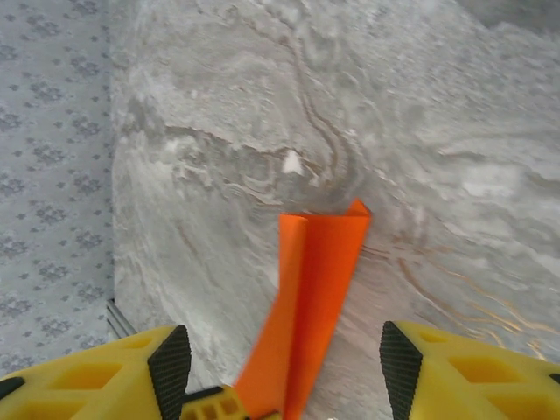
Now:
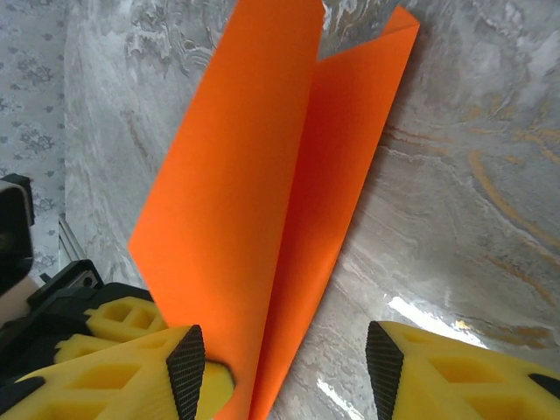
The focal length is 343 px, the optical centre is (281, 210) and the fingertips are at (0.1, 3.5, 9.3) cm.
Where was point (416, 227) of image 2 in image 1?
[380, 298]
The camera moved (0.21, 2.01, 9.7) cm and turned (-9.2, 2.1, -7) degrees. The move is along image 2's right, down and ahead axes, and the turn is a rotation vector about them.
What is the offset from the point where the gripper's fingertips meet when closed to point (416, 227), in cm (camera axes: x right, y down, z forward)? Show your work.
Match in image 1: (380, 298)
Lens distortion: small
Without the rotation = (380, 298) rotated by (9.2, -2.1, 7) degrees = (356, 251)
Disparity in x = 356 - 416 = -60 px
Pixels from centre = 356 - 281 = 75 px
Depth = (focal length · move right - pixels from centre · move ahead) / disparity = (343 · 0.21 - 75 · 9.7) / (-60) = (72.03 - 727.5) / (-60) = -655.47 / (-60) = 10.9 cm
Right of the camera = (x - centre x) · depth / focal length = (416 - 281) · 10.9 / 343 = 4.3 cm
Down from the camera = (y - centre y) · depth / focal length = (227 - 210) · 10.9 / 343 = 0.5 cm
From the fingertips = (right, down, depth) - fingertips = (4.3, 0.5, 10.9) - (0.1, 3.5, 9.3) = (4.2, -3.0, 1.6) cm
If I closed now, would that point be between the fingertips? no
